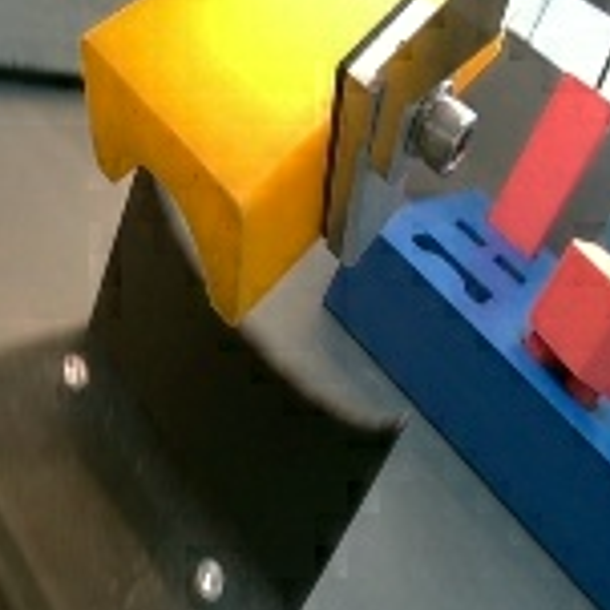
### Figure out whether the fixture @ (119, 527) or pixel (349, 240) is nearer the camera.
pixel (349, 240)

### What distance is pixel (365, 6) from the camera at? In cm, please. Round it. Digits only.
13

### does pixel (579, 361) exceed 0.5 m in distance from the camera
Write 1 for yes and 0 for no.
0

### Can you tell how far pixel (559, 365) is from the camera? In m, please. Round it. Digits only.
0.36

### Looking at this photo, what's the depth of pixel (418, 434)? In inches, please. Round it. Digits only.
14

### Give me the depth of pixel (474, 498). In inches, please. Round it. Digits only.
13

